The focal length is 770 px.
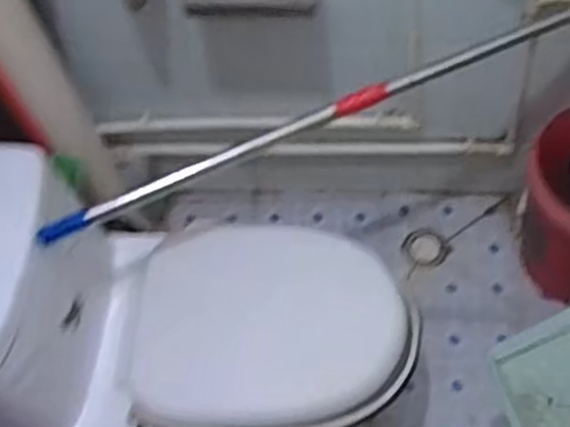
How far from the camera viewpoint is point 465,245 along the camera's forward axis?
144.7 cm

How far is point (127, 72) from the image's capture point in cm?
129.5

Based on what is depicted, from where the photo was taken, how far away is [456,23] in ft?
3.762

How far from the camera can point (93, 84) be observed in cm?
128.2

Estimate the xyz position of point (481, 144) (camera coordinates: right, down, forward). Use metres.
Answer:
(0.359, -0.125, 1.364)

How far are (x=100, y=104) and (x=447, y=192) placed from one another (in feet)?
2.172

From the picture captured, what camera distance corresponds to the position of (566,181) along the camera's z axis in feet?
4.408

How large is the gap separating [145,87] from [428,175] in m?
0.563

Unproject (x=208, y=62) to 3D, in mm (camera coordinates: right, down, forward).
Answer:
(-124, -252, 1290)

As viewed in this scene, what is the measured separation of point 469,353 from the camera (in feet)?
4.427

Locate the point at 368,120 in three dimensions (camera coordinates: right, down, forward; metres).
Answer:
(0.152, -0.165, 1.346)

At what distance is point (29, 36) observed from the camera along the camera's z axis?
111.0cm

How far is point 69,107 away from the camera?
1239mm

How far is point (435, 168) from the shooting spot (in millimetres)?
1479

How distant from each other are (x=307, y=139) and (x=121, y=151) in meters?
0.350
